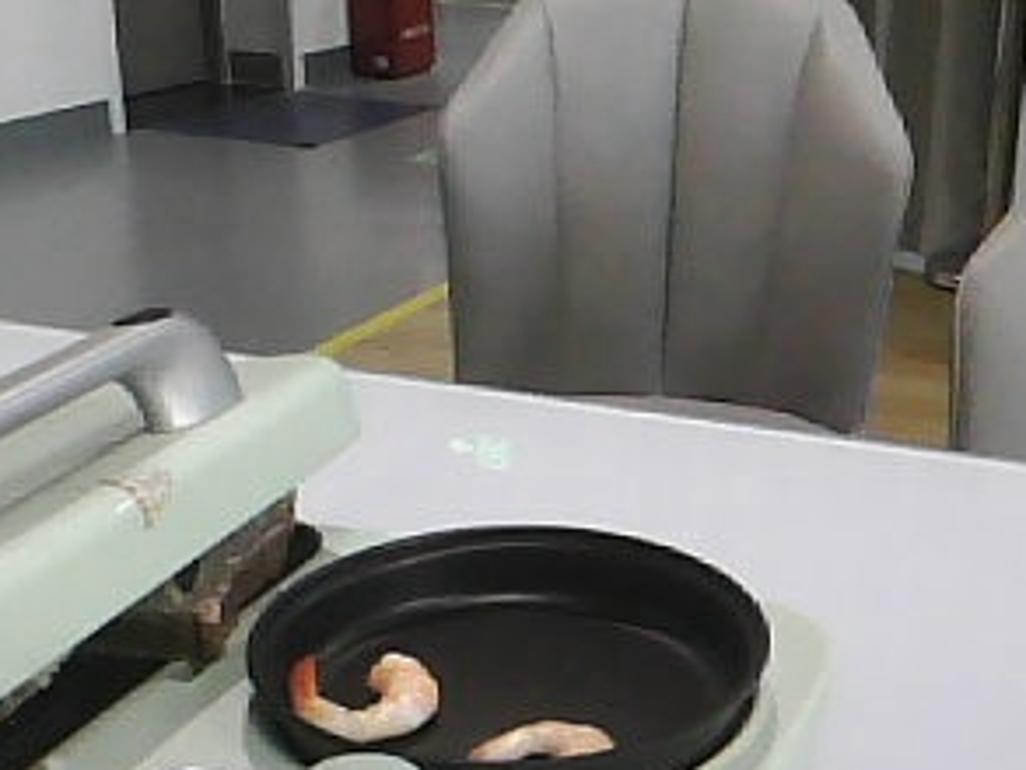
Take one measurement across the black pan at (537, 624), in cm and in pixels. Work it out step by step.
True span ~ 15.8 cm
Edge pixels: (250, 668), (765, 668)
Span in the image = 765 - 250 = 515 px
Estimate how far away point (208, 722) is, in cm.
52.9
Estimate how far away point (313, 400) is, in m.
0.607
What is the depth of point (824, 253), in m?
1.769
